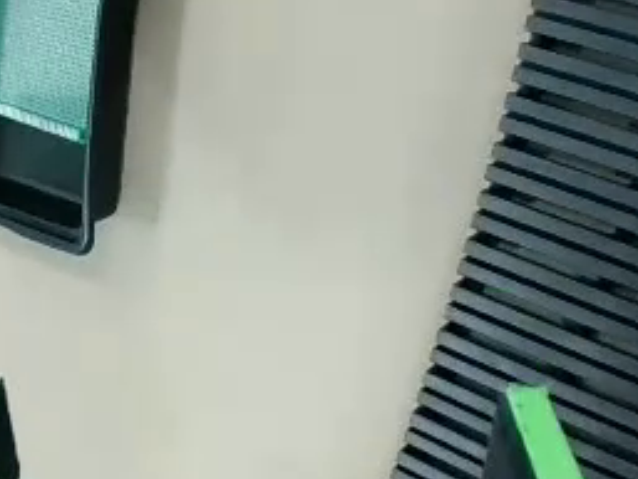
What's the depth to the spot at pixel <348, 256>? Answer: Approx. 13.0 inches
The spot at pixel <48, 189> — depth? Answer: Approx. 15.8 inches
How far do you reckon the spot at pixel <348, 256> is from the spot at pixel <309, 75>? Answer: Approx. 2.7 inches
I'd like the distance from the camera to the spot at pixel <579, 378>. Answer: Approx. 10.5 inches
